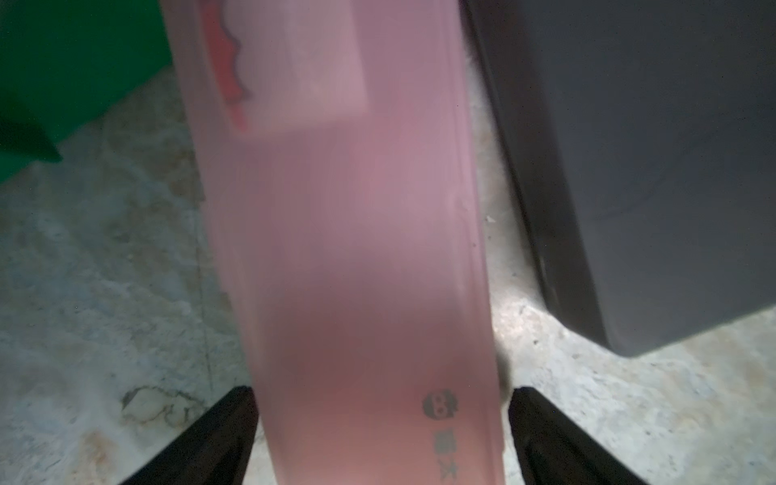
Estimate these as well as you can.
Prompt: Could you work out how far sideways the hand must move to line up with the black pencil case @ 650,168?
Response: Right by 0.072 m.

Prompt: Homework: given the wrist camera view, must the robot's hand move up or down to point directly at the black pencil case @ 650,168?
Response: Up.

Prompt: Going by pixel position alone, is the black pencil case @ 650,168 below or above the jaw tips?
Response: Above.

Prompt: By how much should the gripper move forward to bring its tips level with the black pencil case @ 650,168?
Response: 0.012 m.

